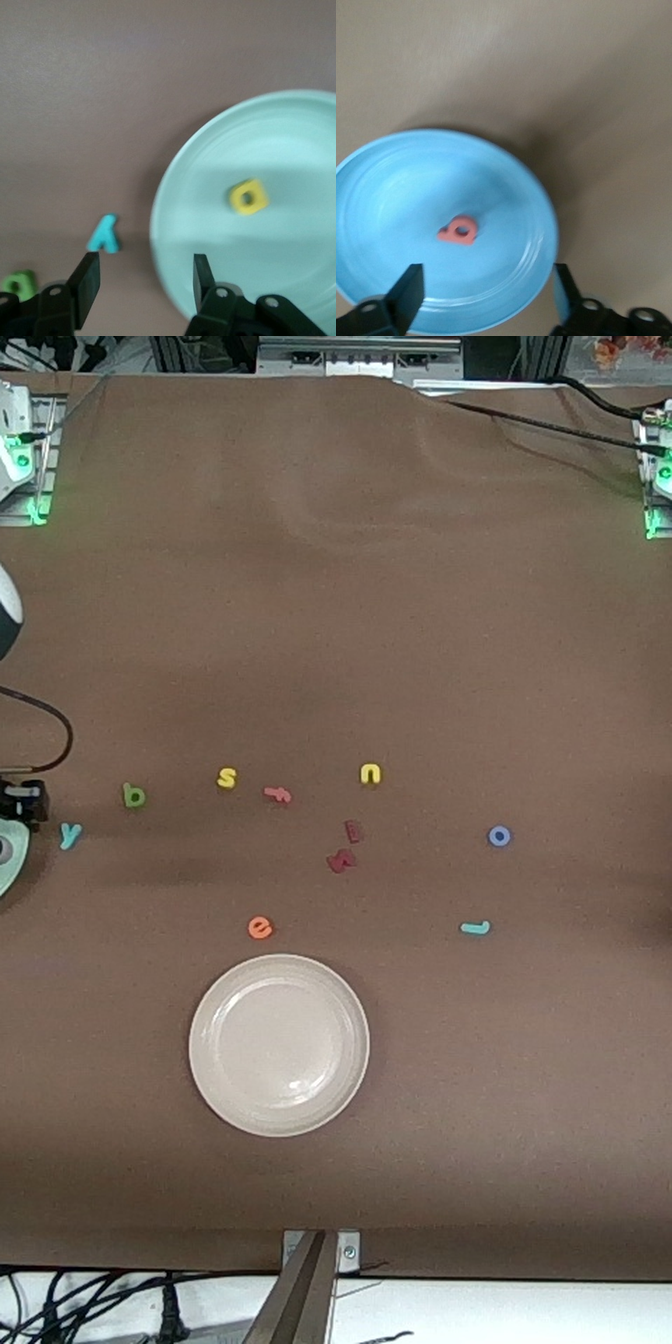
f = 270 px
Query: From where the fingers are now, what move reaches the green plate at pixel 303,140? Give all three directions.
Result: right: 11.7 centimetres, up: 7.6 centimetres, forward: 5.0 centimetres
